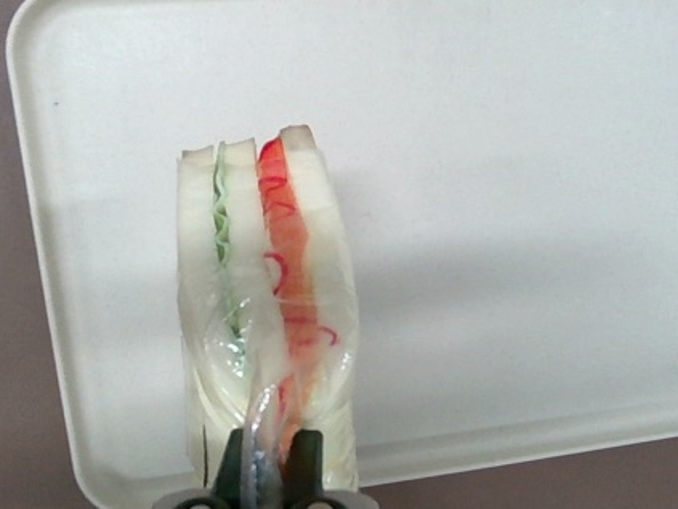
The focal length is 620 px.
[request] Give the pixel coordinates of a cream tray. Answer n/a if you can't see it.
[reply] 529,160
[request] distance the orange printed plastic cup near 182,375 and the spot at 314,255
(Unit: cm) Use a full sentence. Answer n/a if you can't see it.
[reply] n/a
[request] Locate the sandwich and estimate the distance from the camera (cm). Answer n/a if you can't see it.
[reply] 268,308, 16.5cm
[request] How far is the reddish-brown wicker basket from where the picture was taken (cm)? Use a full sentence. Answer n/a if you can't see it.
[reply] n/a
